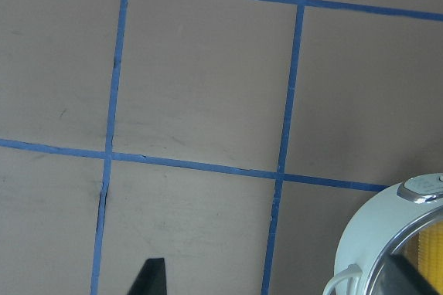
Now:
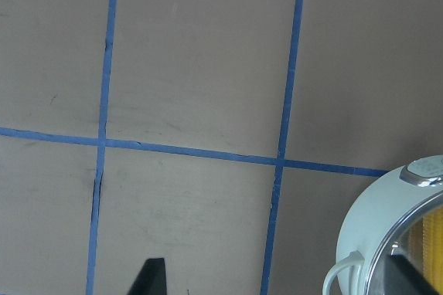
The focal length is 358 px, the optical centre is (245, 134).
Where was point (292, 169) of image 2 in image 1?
[292, 183]
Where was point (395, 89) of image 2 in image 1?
[391, 107]
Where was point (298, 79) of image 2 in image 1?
[298, 97]
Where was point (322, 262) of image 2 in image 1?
[321, 274]
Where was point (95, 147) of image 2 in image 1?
[102, 160]
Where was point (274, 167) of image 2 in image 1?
[274, 180]
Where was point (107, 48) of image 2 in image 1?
[116, 65]
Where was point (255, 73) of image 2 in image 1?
[257, 91]
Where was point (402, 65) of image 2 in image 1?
[398, 84]
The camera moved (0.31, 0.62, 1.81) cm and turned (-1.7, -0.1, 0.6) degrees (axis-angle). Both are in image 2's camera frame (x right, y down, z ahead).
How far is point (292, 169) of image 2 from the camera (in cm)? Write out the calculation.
Same point in image 1: (292, 183)
Lens distortion: small
Without the rotation = (292, 183) rotated by (1.7, 0.1, -0.6) degrees = (293, 172)
Disparity in y = 172 − 169 = 3 px, too small to triangulate
Depth by eye ≈ 47.4 cm
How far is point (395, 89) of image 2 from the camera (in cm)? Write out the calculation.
Same point in image 1: (391, 107)
Lens distortion: small
Without the rotation = (391, 107) rotated by (1.7, 0.1, -0.6) degrees = (392, 95)
Disparity in y = 95 − 89 = 6 px, too small to triangulate
Depth by eye ≈ 46.1 cm
